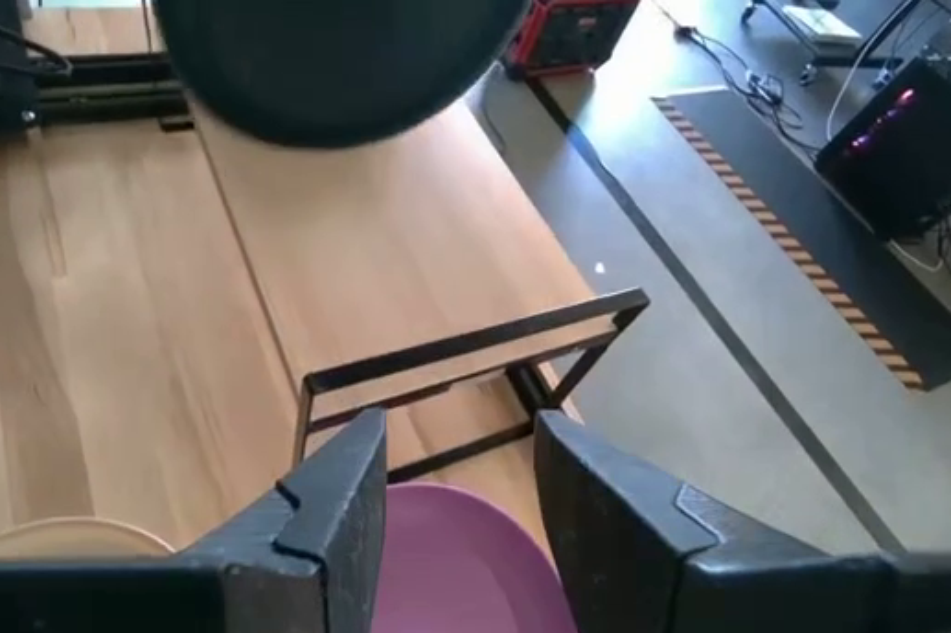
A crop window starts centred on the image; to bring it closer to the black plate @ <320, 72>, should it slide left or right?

left

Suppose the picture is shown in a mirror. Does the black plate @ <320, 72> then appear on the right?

yes

